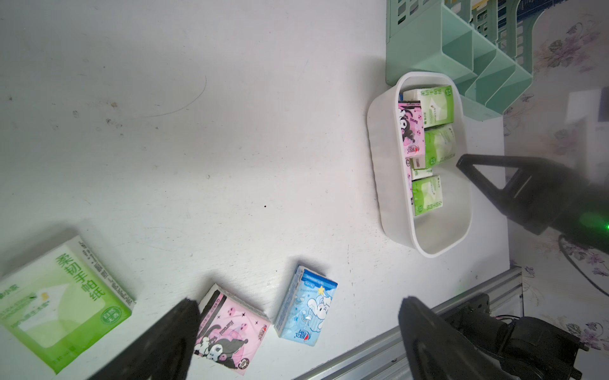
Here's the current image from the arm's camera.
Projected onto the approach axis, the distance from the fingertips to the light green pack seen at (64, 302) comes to 0.041 metres.
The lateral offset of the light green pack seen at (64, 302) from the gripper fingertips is 0.172 metres left.
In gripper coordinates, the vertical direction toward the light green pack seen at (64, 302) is down.
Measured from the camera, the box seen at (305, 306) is 0.248 metres away.
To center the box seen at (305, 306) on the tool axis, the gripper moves 0.006 metres right and 0.140 metres down.
